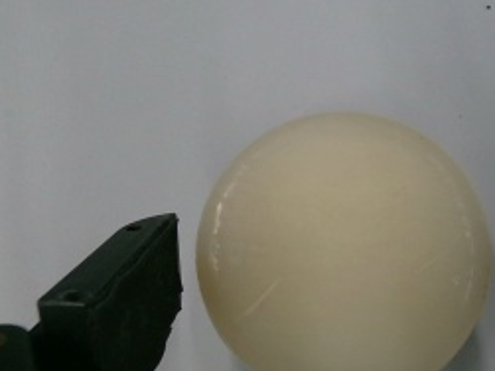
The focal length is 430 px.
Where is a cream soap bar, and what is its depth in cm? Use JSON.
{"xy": [342, 257], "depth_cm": 8.7}
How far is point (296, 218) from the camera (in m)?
0.090
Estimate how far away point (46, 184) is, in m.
0.134
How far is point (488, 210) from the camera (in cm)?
12.3
